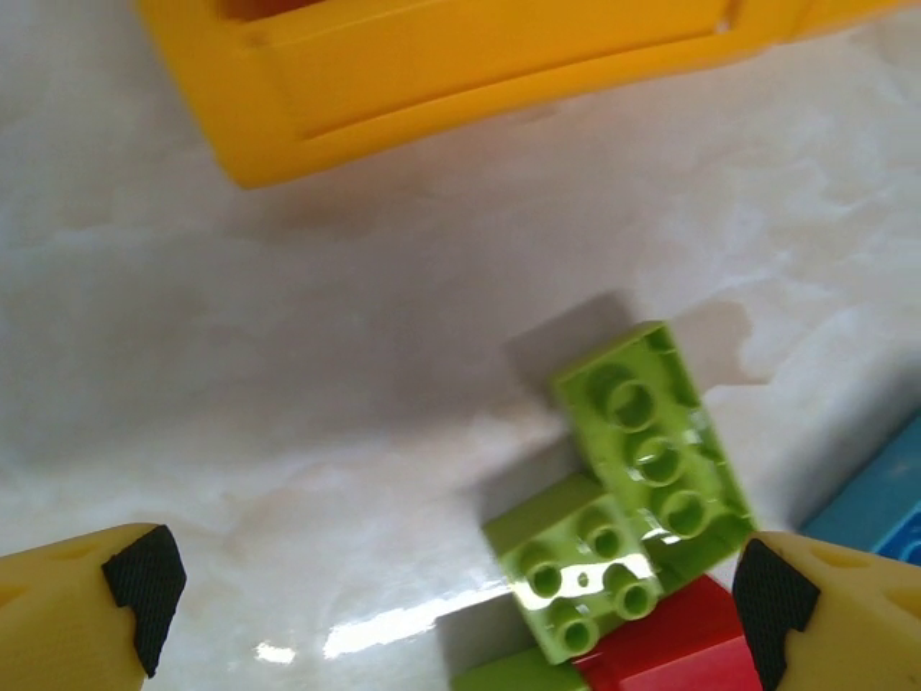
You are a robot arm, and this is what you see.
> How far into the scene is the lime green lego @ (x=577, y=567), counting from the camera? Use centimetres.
Approximately 13.1 centimetres.
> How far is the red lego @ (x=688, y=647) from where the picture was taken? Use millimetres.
It's about 129 millimetres away.
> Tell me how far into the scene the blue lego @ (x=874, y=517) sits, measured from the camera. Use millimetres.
I'd say 147 millimetres.
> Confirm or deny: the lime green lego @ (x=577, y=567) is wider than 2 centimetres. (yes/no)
Yes
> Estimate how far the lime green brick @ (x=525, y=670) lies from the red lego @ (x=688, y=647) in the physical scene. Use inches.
roughly 1.6 inches
